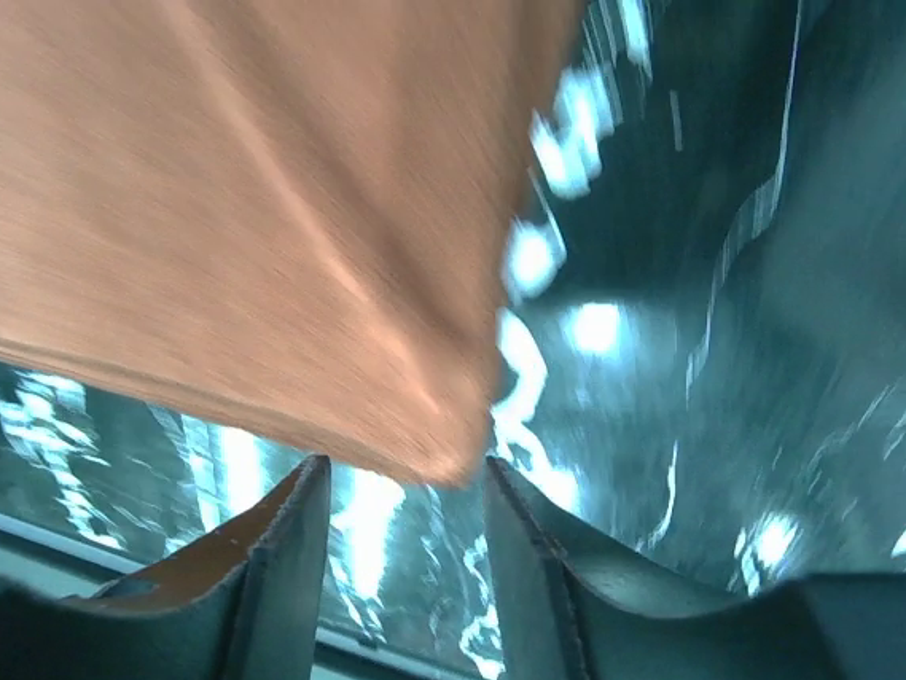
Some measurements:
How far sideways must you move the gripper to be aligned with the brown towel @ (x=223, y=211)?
Looks like 57 mm to the left.
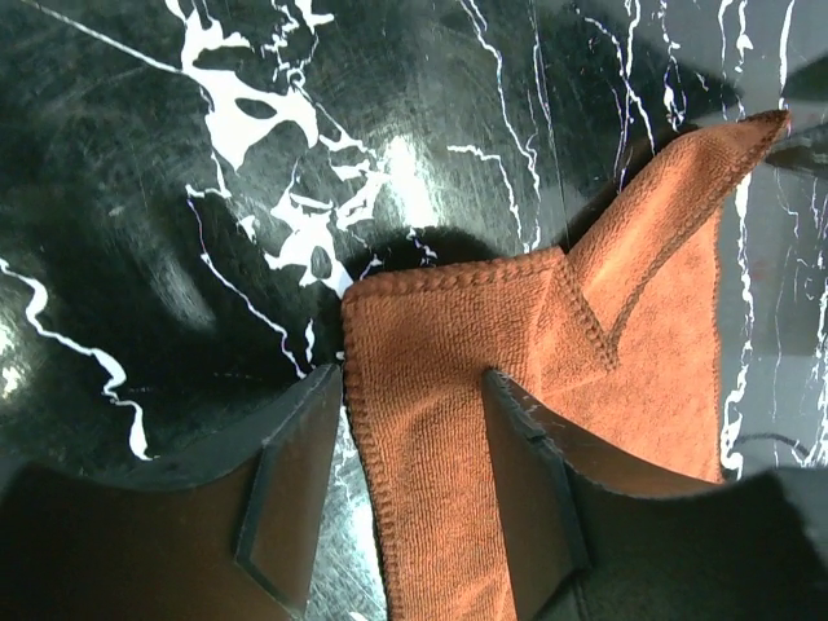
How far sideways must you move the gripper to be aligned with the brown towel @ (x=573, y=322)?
Looks like 58 mm to the right.
